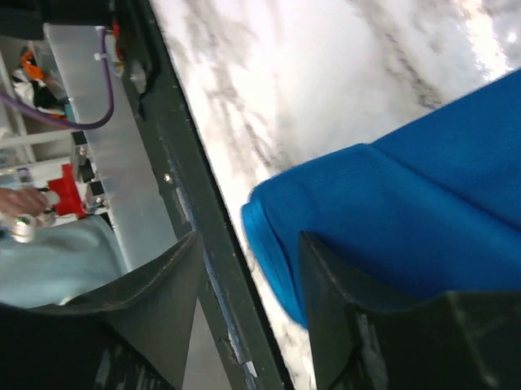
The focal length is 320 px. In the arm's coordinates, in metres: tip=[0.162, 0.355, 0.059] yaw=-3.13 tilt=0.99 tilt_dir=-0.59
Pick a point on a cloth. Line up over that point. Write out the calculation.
Cloth: at (418, 206)
Where the gripper would land: (274, 229)
Offset right in the picture ~ 0.064 m
Offset up in the picture ~ 0.033 m
Picture right, in the arm's axes = (cos(yaw), sin(yaw)) = (cos(-3.13), sin(-3.13)) = (-1.000, -0.012)
Picture up, in the arm's axes = (-sin(yaw), cos(yaw)) = (0.012, -1.000)
Move = offset right * picture right + offset up * picture up = 0.064 * (-1.000, -0.012) + 0.033 * (0.012, -1.000) = (-0.064, -0.034) m
New position = tip + move = (0.162, 0.355) + (-0.064, -0.034) = (0.098, 0.321) m
Distance to move = sqrt((-0.064)**2 + (-0.034)**2) = 0.072 m
Already lined up (within 0.02 m)? 0.072 >= 0.02, so no
